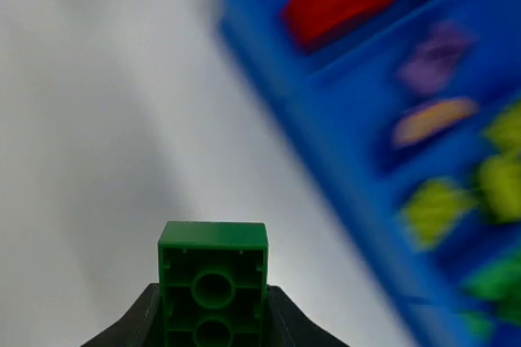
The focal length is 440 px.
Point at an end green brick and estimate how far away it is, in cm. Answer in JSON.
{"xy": [210, 261], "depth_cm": 12.7}
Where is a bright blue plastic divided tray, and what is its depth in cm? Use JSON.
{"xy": [336, 97], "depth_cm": 33.0}
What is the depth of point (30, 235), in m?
0.318
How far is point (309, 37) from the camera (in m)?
0.300
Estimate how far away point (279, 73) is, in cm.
27.2
